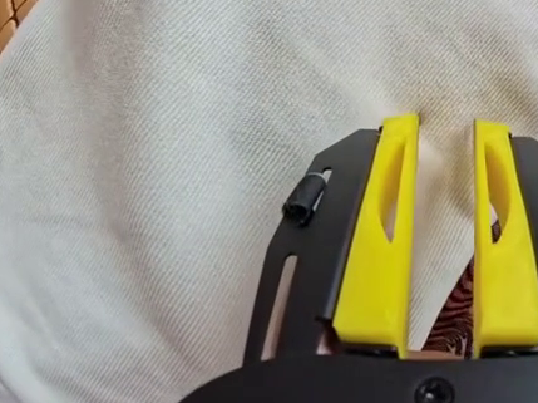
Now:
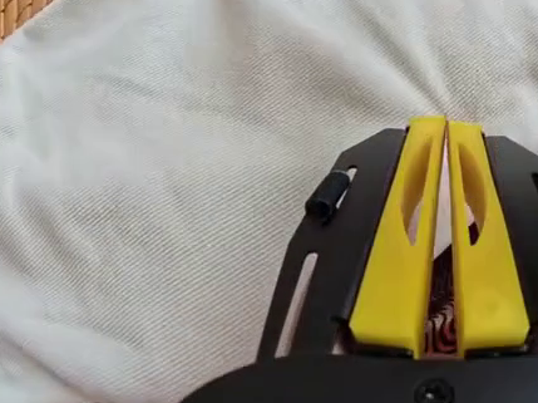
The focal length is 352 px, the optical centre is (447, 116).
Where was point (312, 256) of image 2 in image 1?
on the gripper
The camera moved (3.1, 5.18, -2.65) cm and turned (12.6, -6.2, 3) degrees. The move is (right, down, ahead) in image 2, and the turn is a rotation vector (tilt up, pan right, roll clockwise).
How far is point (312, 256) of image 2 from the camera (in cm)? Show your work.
In image 1: it moves with the camera, so can't triangulate
Depth by eye ≈ 7.6 cm
